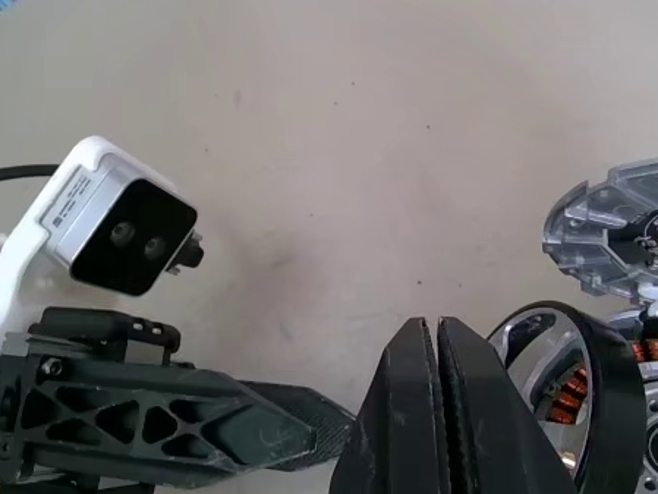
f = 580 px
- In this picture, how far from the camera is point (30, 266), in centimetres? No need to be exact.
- Approximately 19 centimetres.
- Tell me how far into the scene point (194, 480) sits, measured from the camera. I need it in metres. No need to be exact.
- Approximately 0.16 metres.
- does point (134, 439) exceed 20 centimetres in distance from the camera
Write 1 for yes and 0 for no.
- 0
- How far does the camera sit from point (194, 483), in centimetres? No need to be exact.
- Approximately 16 centimetres.
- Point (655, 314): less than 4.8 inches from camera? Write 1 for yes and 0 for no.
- 0
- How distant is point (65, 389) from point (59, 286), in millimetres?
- Approximately 43 millimetres.
